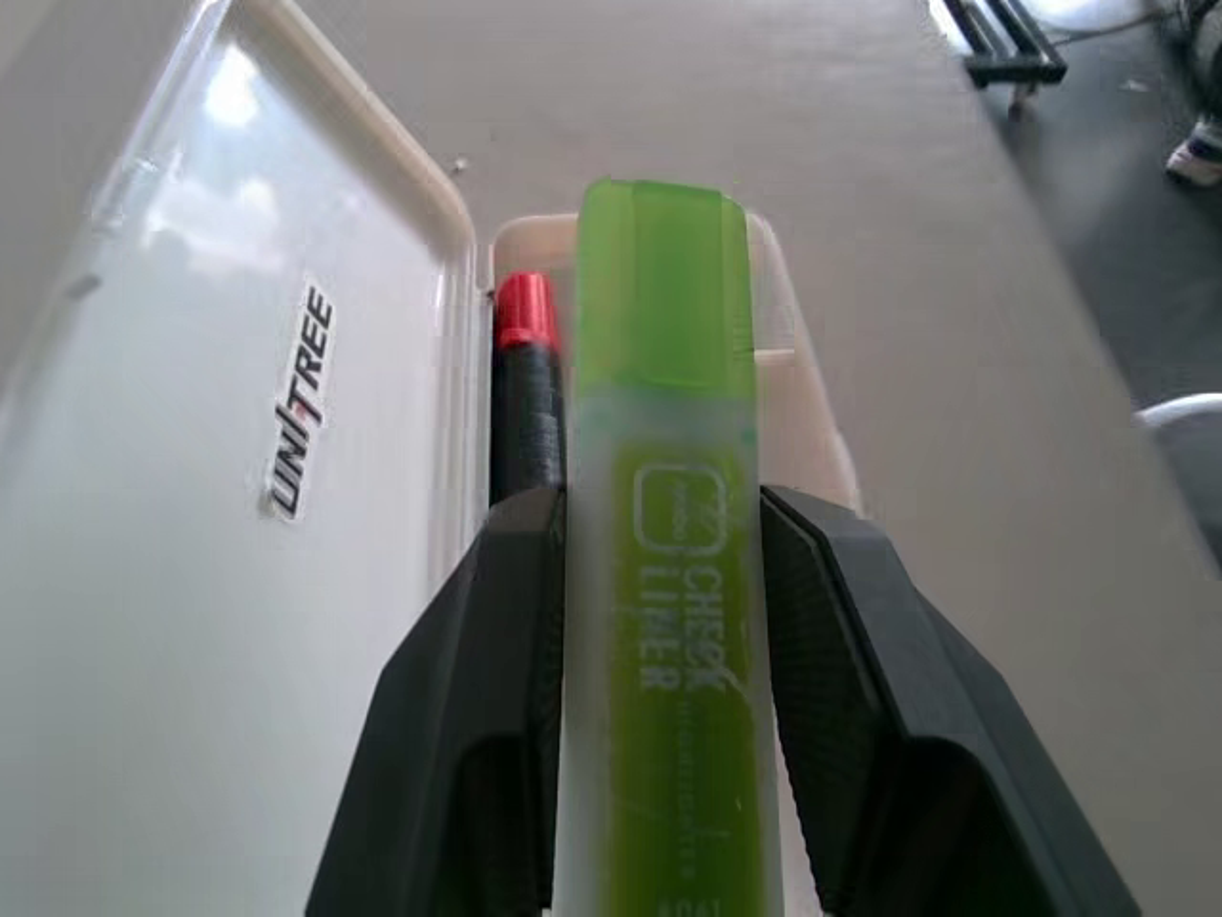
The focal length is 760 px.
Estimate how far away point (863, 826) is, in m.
0.063
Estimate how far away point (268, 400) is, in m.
0.135
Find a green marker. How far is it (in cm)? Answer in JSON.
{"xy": [667, 575], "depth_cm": 8.2}
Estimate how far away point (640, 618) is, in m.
0.081
